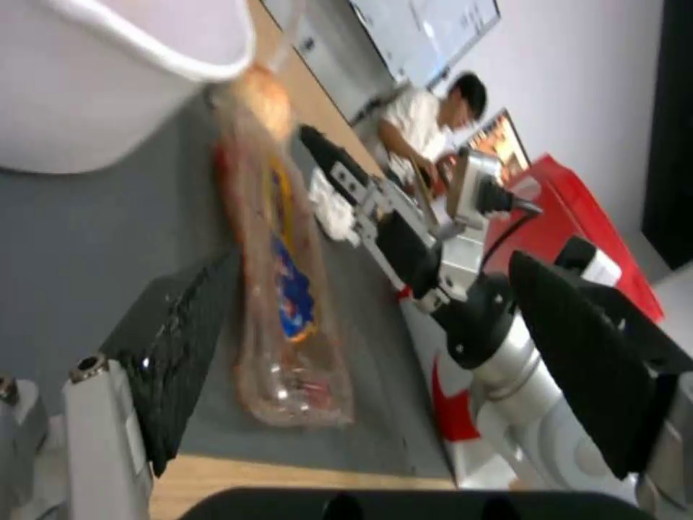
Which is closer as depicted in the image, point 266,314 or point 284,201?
point 266,314

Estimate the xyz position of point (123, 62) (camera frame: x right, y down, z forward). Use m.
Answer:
(-0.088, -0.058, 0.136)

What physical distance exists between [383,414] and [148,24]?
1.054ft

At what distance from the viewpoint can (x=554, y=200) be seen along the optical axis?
0.406 m

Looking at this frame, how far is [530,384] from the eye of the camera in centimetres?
25.1

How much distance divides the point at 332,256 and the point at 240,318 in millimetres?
196

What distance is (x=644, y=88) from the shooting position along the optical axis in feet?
11.071

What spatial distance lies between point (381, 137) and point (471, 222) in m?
1.921

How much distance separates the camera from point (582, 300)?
9.1 cm

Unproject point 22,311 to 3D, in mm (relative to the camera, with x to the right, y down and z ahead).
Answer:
(-135, 16, 143)

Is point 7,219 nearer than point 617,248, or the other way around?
point 7,219

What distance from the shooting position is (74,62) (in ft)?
0.420

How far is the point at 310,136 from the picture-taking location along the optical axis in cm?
27.0

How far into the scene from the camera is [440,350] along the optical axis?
52.4cm

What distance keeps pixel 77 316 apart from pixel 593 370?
20.0 cm

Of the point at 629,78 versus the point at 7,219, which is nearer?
the point at 7,219

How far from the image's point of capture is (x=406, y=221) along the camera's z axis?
0.249 m

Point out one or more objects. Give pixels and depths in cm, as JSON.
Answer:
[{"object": "crumpled tissue", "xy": [328, 210], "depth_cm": 43.9}]
